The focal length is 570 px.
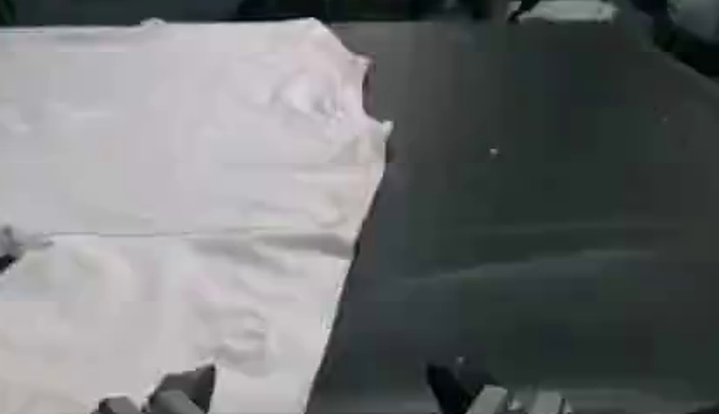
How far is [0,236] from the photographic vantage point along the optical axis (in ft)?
1.023

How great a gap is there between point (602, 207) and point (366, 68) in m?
0.253

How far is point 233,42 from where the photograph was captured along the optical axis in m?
0.557

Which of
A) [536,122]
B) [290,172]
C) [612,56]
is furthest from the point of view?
[612,56]

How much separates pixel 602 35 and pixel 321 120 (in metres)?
0.391

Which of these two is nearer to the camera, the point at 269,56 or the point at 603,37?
the point at 269,56

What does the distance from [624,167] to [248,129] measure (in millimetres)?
278

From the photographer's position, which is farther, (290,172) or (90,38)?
(90,38)

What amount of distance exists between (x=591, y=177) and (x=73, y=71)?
0.441 meters

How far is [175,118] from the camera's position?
1.429 feet

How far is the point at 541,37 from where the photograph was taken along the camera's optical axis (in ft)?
2.129

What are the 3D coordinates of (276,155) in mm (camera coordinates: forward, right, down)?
(404, -61, -37)

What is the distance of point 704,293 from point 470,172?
0.157 metres

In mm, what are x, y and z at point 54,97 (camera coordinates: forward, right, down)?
(451, -256, -92)

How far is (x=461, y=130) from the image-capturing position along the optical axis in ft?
1.507

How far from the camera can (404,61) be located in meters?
0.572

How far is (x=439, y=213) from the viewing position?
14.44 inches

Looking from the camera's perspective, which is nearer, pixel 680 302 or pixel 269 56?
pixel 680 302

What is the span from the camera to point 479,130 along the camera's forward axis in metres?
0.462

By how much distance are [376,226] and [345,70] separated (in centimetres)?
22.0

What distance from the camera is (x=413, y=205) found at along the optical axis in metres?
0.372

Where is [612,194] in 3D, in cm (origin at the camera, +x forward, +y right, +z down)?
(40.2, 16.9, -0.7)

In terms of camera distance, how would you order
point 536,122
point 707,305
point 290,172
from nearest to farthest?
1. point 707,305
2. point 290,172
3. point 536,122
